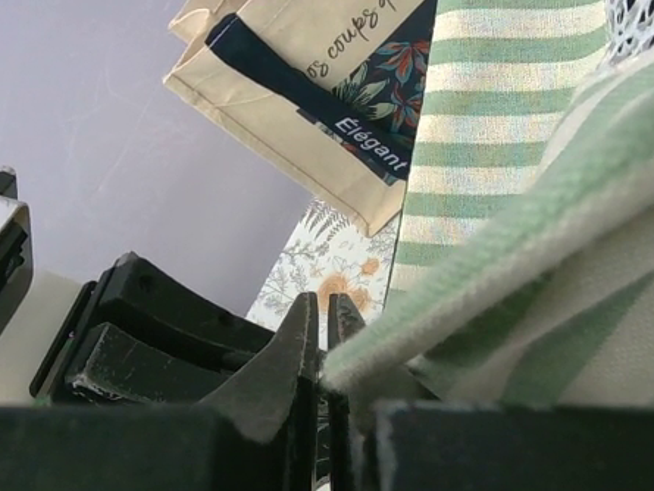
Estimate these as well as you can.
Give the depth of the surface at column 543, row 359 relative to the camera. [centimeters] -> I'd estimate 10 centimeters.
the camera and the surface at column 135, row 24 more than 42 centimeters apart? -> Yes.
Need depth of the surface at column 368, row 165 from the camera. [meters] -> That's 0.57 meters.
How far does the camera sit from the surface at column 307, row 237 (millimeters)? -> It's 692 millimeters away.
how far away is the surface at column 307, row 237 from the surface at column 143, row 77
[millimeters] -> About 257 millimeters.
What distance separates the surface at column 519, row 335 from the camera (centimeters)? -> It's about 9 centimeters away.
